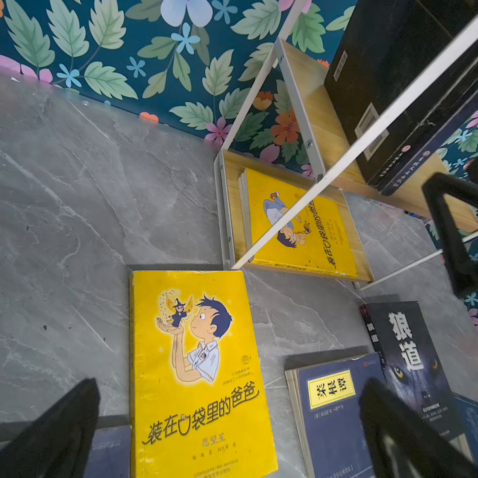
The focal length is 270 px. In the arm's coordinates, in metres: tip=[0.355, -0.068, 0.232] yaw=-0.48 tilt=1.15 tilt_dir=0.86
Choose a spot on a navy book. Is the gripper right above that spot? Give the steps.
Navy book: at (327, 385)
Spot straight below the gripper: (123, 431)
Gap right in the picture ≈ 0.251 m
Gap up in the picture ≈ 0.051 m
Picture right, in the arm's axes = (cos(yaw), sin(yaw)) = (cos(-0.48), sin(-0.48)) = (0.887, -0.462)
Picture up, in the arm's axes = (-sin(yaw), cos(yaw)) = (0.462, 0.887)
Move = gap right × picture right + gap up × picture up = 0.251 × (0.887, -0.462) + 0.051 × (0.462, 0.887) = (0.246, -0.071) m
New position = tip + move = (0.355, -0.068) + (0.246, -0.071) = (0.601, -0.139) m
Distance to move = √(0.246² + (-0.071)²) = 0.256 m
Lined up (within 0.02 m)? 0.256 ≥ 0.02, so no
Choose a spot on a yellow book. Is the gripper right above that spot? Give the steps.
Yellow book: at (202, 433)
Spot straight below the gripper: (123, 431)
Gap right in the picture ≈ 0.078 m
Gap up in the picture ≈ -0.001 m
Picture right, in the arm's axes = (cos(yaw), sin(yaw)) = (cos(-0.48), sin(-0.48)) = (0.887, -0.462)
Picture up, in the arm's axes = (-sin(yaw), cos(yaw)) = (0.462, 0.887)
Move = gap right × picture right + gap up × picture up = 0.078 × (0.887, -0.462) + (-0.001) × (0.462, 0.887) = (0.069, -0.037) m
New position = tip + move = (0.355, -0.068) + (0.069, -0.037) = (0.424, -0.105) m
Distance to move = √(0.069² + (-0.037)²) = 0.078 m
Lined up (within 0.02 m)? 0.078 ≥ 0.02, so no
